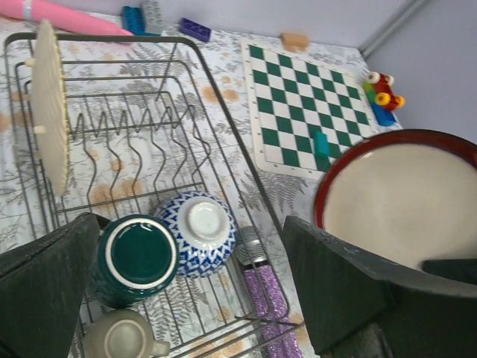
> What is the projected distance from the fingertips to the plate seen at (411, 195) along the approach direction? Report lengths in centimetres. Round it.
The plate seen at (411, 195): 15 centimetres.
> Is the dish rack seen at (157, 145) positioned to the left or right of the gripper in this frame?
From what I can see, left.
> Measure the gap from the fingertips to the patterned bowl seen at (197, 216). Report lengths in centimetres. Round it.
The gap is 24 centimetres.
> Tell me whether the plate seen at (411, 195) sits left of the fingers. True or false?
false
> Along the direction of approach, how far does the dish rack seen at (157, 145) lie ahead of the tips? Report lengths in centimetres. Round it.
Something like 29 centimetres.
